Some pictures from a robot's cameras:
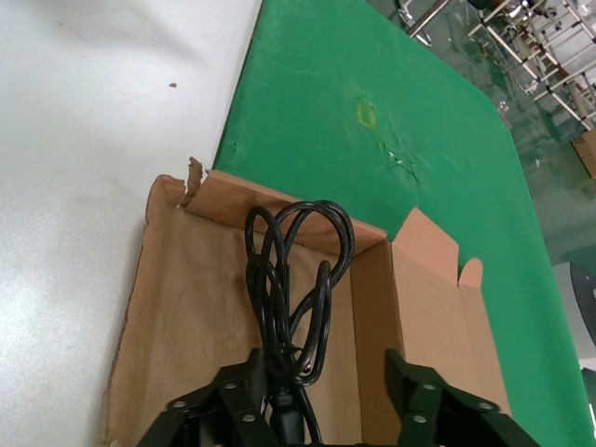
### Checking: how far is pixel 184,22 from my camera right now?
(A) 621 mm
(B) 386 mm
(B)

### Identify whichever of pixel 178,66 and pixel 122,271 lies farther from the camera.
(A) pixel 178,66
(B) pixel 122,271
(A)

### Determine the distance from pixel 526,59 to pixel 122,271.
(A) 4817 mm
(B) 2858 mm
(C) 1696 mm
(A)

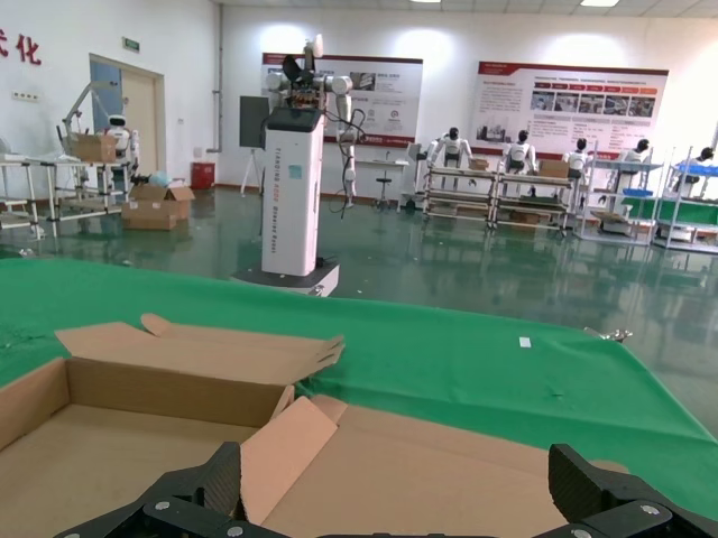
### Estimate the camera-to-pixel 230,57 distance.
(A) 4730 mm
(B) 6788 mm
(B)

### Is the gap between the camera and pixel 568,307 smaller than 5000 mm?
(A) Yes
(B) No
(A)

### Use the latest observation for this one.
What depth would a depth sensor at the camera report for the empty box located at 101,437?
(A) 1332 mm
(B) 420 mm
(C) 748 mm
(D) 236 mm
(B)

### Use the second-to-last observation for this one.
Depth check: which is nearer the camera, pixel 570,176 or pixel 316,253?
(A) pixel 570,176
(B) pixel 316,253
(B)

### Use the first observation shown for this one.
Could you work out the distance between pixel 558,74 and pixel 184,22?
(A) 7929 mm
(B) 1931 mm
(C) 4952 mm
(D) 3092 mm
(C)

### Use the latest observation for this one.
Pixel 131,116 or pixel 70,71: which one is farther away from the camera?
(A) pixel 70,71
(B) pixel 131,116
(B)

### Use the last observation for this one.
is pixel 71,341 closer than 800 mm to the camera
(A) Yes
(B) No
(A)

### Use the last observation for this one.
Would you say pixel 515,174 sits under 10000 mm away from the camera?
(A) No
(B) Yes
(B)

